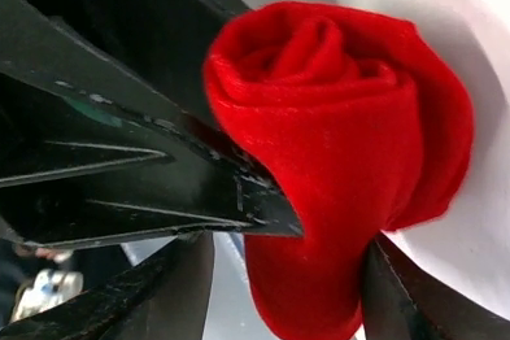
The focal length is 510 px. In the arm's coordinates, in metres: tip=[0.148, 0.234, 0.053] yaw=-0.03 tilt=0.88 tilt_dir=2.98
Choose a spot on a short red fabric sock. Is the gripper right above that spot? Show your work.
Short red fabric sock: at (336, 96)
Spot straight below the gripper: (284, 235)
Gap right in the image ≈ 0.019 m
Gap up in the image ≈ 0.061 m
Image right, in the arm's axes = (cos(yaw), sin(yaw)) = (cos(-0.03), sin(-0.03)) = (1.000, -0.030)
Image up, in the arm's axes = (-sin(yaw), cos(yaw)) = (0.030, 1.000)
Move = gap right · image right + gap up · image up = 0.019 · (1.000, -0.030) + 0.061 · (0.030, 1.000) = (0.021, 0.060) m
New position = tip + move = (0.148, 0.234) + (0.021, 0.060) = (0.169, 0.294) m
Distance to move = √(0.021² + 0.060²) = 0.064 m
Lined up (within 0.02 m)? 0.064 ≥ 0.02, so no
